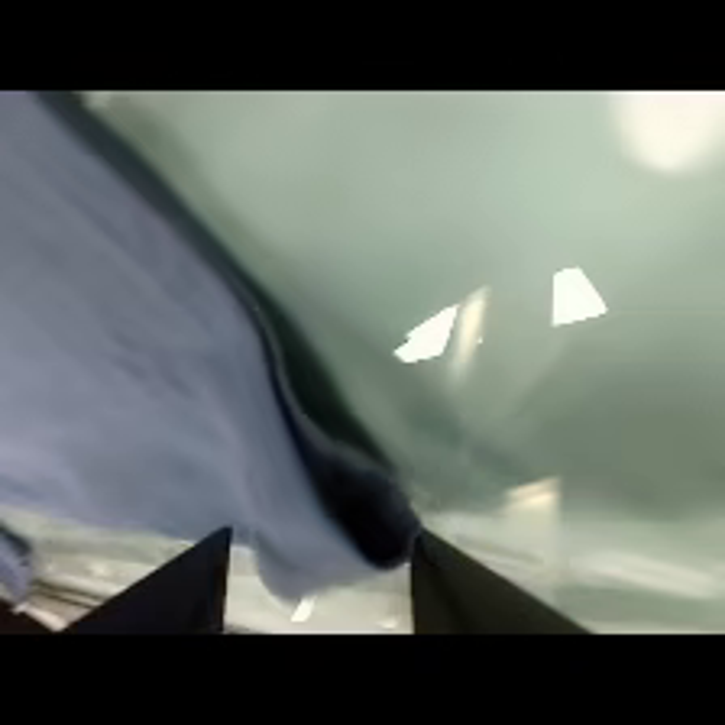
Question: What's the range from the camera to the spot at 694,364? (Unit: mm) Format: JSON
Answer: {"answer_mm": 118}

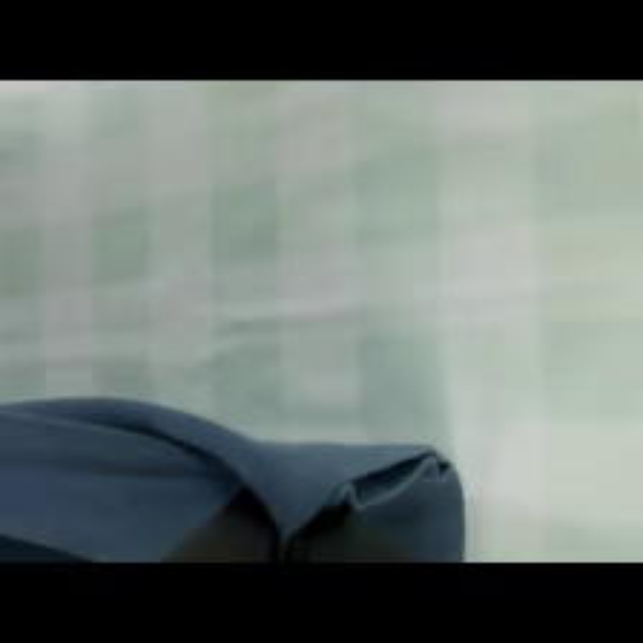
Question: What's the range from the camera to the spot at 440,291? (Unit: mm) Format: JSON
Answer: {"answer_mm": 298}

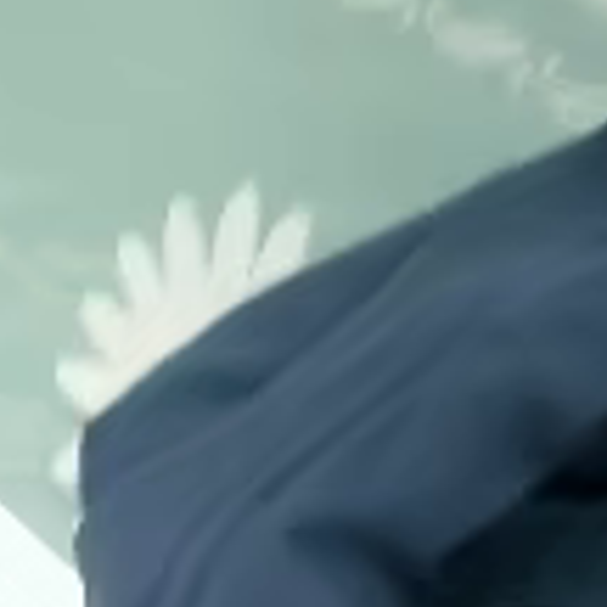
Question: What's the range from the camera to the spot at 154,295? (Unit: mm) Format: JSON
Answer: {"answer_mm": 387}

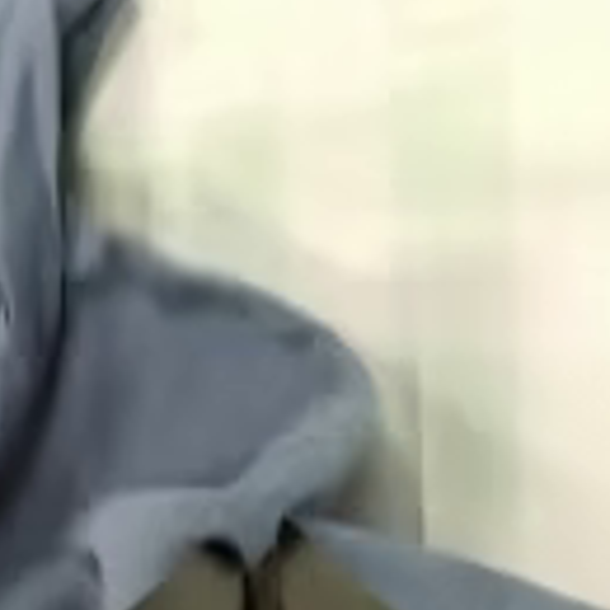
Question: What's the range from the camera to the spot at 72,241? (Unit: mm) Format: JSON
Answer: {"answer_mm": 393}

